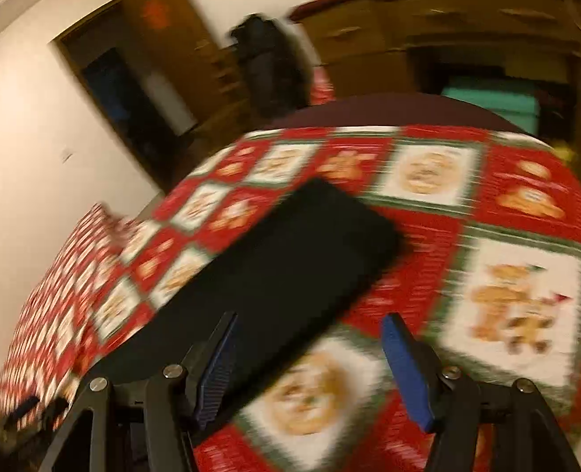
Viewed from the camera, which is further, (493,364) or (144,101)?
(144,101)

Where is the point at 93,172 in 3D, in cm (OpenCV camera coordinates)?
(-170.3, -55.9, 184.7)

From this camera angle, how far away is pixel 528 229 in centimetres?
11.9

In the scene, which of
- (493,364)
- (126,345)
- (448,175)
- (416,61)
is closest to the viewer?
(493,364)

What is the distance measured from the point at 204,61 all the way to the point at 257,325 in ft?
7.10

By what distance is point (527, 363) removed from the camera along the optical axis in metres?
0.08

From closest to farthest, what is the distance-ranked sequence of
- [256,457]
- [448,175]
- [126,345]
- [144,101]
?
[256,457]
[448,175]
[126,345]
[144,101]

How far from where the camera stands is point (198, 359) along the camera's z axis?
79 millimetres

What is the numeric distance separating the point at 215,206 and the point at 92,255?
50.1 cm

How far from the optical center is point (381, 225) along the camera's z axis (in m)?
0.18

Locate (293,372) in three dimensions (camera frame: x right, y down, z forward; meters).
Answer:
(0.001, 0.082, 0.149)

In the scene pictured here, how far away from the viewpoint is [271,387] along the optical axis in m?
0.15

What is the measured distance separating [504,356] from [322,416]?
3.86 inches

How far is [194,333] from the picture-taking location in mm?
193

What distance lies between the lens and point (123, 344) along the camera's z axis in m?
0.23

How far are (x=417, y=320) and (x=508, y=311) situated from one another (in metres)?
0.05

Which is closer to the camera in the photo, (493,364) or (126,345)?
(493,364)

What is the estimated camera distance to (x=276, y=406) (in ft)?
0.45

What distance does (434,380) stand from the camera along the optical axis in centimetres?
6.7

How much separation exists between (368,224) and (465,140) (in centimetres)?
13.0

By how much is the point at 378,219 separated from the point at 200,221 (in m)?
0.24

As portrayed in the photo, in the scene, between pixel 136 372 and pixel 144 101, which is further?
pixel 144 101

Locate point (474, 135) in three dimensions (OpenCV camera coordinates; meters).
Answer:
(0.166, -0.095, 0.196)
